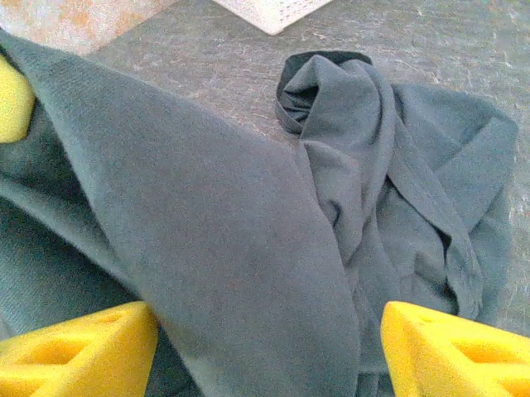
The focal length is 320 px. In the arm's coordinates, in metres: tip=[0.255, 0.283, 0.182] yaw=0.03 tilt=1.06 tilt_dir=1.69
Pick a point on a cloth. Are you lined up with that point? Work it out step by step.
Cloth: pixel (267, 254)
Where the gripper would land, going straight down: (278, 331)
Offset right in the image: about -0.001 m
Offset up in the image: about 0.023 m
Image right, in the arm's axes = (cos(yaw), sin(yaw)) = (cos(0.03), sin(0.03)) = (1.000, 0.030)
Image up, in the arm's axes = (-sin(yaw), cos(yaw)) = (-0.030, 1.000)
Move = offset right * image right + offset up * image up = -0.001 * (1.000, 0.030) + 0.023 * (-0.030, 1.000) = (-0.002, 0.023) m
Goal = tip + move = (0.255, 0.283) + (-0.002, 0.023) = (0.253, 0.306) m
Distance to move = sqrt((-0.002)^2 + 0.023^2) = 0.023 m
Lined up (within 0.02 m)? 0.023 >= 0.02, so no
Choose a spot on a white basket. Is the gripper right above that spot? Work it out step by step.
White basket: pixel (271, 16)
Where the gripper would land, going straight down: (278, 331)
Offset right in the image: about -0.014 m
Offset up in the image: about 0.417 m
Image right, in the arm's axes = (cos(yaw), sin(yaw)) = (cos(0.03), sin(0.03)) = (1.000, 0.030)
Image up, in the arm's axes = (-sin(yaw), cos(yaw)) = (-0.030, 1.000)
Move = offset right * image right + offset up * image up = -0.014 * (1.000, 0.030) + 0.417 * (-0.030, 1.000) = (-0.027, 0.417) m
Goal = tip + move = (0.255, 0.283) + (-0.027, 0.417) = (0.228, 0.700) m
Distance to move = sqrt((-0.027)^2 + 0.417^2) = 0.418 m
Lined up (within 0.02 m)? 0.418 >= 0.02, so no
